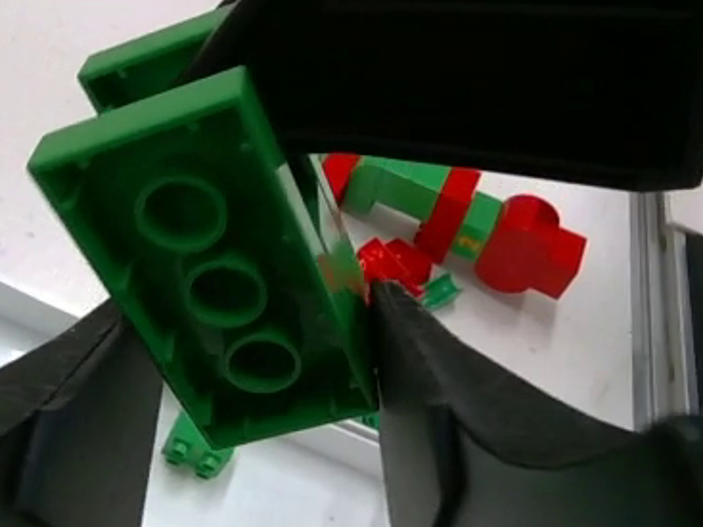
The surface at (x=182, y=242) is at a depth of 4.3 inches.
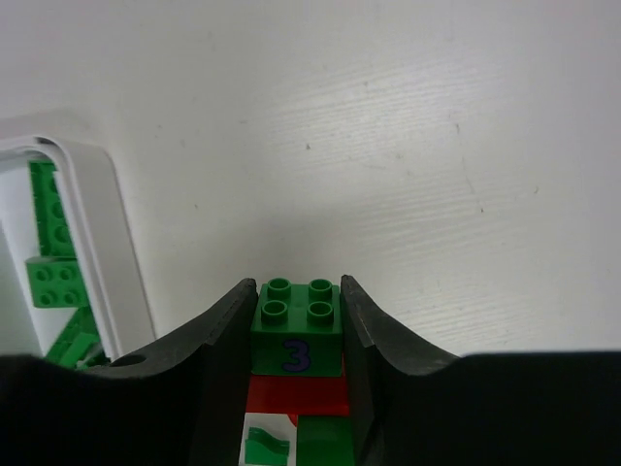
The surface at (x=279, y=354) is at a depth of 4.9 inches.
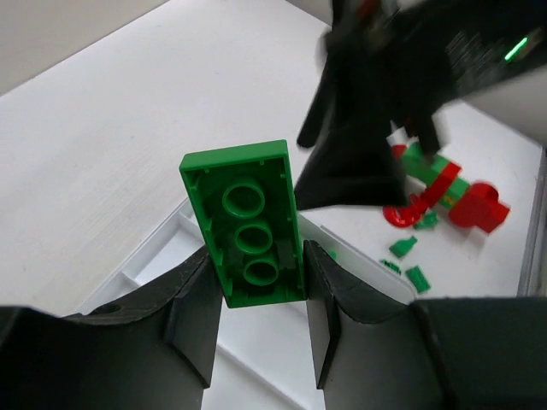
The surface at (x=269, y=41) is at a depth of 22.9 inches.
